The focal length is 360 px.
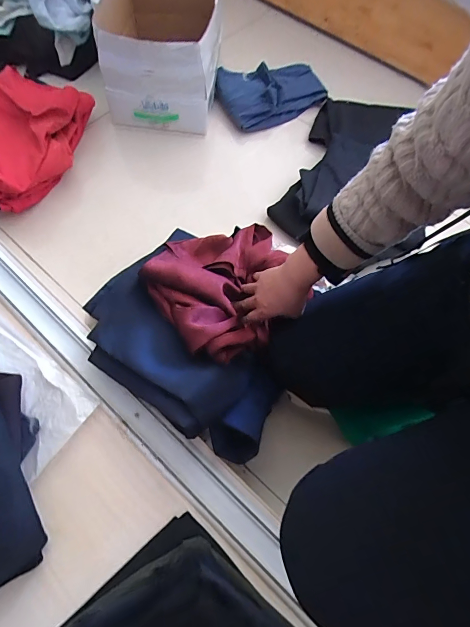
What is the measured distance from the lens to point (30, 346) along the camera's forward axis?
59.0 cm

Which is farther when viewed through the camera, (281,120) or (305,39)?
(305,39)

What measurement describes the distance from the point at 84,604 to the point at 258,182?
0.97m

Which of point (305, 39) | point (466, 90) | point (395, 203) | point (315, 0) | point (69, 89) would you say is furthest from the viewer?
point (305, 39)

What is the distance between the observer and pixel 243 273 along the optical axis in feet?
2.21

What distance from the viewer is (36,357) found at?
58.3cm

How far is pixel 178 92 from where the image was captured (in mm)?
860

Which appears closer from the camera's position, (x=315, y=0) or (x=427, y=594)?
(x=427, y=594)

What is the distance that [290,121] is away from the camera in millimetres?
1005

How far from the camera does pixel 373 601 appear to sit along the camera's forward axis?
0.34m

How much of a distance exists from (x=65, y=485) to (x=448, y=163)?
24.29 inches

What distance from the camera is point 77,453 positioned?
0.55 meters

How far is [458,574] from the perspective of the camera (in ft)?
1.11

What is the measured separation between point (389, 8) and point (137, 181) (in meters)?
0.83

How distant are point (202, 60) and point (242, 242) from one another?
477mm

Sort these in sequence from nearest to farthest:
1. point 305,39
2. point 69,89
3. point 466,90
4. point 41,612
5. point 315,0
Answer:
point 466,90
point 41,612
point 69,89
point 315,0
point 305,39

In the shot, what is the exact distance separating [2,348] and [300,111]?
957 mm

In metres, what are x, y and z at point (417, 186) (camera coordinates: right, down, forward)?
(0.187, -0.132, 0.373)

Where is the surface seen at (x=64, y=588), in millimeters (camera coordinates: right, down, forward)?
(-223, 357, 491)

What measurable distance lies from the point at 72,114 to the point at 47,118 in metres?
0.10

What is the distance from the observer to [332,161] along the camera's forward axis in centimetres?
91.1

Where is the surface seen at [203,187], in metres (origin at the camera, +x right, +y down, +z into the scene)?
(-0.092, -0.365, 1.015)

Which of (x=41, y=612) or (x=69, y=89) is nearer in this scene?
(x=41, y=612)
